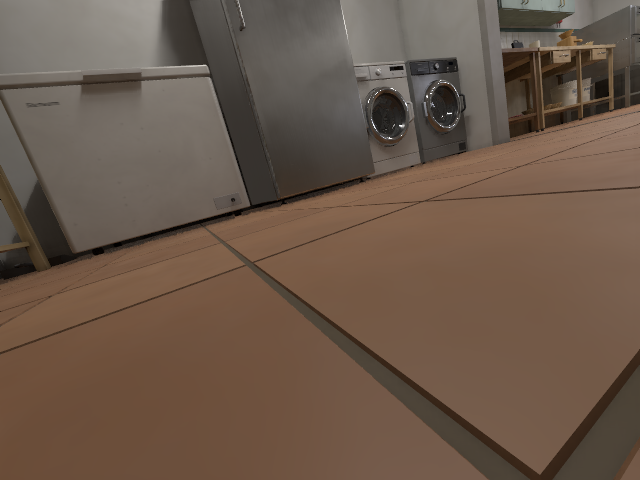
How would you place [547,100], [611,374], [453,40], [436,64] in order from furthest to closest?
[547,100] > [453,40] > [436,64] > [611,374]

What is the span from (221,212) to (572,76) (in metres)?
5.864

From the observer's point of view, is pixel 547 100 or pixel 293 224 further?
pixel 547 100

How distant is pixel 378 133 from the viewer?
2.044 meters

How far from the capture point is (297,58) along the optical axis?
4.954 ft

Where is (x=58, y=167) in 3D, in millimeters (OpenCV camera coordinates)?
(-1217, -337, 1219)

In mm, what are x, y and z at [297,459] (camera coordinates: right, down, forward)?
(-6, 62, 74)

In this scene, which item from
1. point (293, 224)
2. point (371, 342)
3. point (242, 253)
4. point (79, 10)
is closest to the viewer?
point (371, 342)

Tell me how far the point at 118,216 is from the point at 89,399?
1525mm

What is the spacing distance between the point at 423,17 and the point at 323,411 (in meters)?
3.516

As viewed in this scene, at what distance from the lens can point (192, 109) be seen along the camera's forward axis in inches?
56.68

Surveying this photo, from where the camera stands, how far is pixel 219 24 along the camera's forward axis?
1.499 metres

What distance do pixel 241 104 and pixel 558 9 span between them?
15.806 feet

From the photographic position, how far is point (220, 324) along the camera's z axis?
173 mm

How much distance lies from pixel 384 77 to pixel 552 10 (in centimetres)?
347.7

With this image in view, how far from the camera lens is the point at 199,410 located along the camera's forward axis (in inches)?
4.02

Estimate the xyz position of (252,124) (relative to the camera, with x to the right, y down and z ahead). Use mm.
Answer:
(-399, -683, 1549)

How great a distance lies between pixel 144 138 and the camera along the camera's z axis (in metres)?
1.355

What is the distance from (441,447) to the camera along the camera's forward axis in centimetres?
6.8

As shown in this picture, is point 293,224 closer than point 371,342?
No

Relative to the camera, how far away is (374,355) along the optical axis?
0.108m

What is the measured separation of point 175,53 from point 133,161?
1157mm

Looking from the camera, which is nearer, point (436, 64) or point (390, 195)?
point (390, 195)
